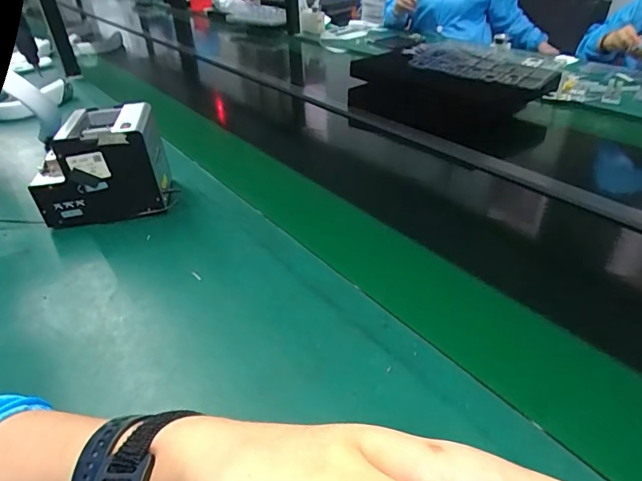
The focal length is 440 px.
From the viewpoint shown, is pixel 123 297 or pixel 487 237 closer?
pixel 123 297

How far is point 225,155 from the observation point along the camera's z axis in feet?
3.20

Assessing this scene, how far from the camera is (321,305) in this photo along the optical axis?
535 mm

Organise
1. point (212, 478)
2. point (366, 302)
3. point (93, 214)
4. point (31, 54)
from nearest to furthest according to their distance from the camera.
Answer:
point (212, 478)
point (366, 302)
point (93, 214)
point (31, 54)

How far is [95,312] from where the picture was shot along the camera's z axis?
545mm

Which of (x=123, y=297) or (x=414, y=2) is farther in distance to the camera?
(x=414, y=2)

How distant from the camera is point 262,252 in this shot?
24.63 inches

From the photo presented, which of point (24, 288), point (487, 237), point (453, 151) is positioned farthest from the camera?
point (487, 237)

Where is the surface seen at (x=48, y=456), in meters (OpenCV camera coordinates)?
(-0.145, 0.115, 0.232)

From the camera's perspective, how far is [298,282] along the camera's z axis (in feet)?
1.85

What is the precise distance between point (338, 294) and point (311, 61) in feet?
5.27

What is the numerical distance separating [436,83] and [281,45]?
3.272 feet

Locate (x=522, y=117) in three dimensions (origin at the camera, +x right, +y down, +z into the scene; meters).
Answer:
(0.562, -0.343, 1.217)

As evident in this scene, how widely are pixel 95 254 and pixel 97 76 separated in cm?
141.0

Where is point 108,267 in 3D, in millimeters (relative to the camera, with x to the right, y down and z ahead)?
(-301, 39, 617)

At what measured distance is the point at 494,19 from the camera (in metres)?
2.06

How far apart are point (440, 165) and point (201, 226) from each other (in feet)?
3.50

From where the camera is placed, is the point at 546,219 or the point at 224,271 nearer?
the point at 224,271

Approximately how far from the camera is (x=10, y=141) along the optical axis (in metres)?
1.13

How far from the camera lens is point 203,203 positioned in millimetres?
748

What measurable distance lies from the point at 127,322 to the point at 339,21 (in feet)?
6.35

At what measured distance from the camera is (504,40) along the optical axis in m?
1.32

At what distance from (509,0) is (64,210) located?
202.6 cm
